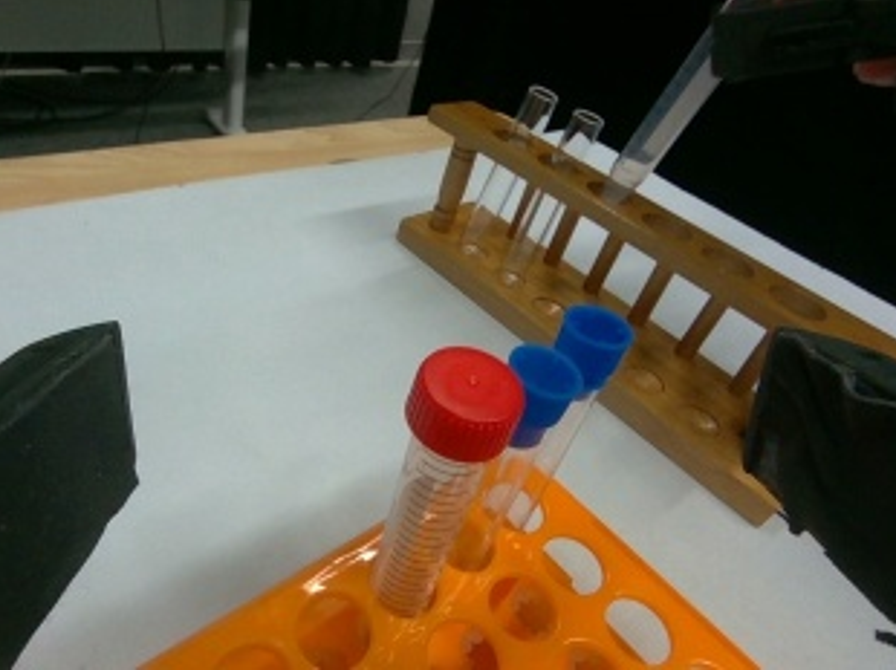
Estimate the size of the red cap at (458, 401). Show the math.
Actual span ~ 2.0 cm
Edge pixels: (414, 379), (512, 428)
Apparent span = sqrt((512 - 414)**2 + (428 - 379)**2) = 110 px
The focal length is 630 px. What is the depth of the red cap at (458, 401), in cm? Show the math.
Depth = focal length * actual span / apparent span = 630 * 2.0 / 110 = 11.5 cm
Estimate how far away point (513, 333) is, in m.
0.335
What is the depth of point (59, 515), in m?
0.071
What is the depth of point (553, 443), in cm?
15.8
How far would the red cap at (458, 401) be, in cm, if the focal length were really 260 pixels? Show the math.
Depth = focal length * actual span / apparent span = 260 * 2.0 / 110 = 4.7 cm
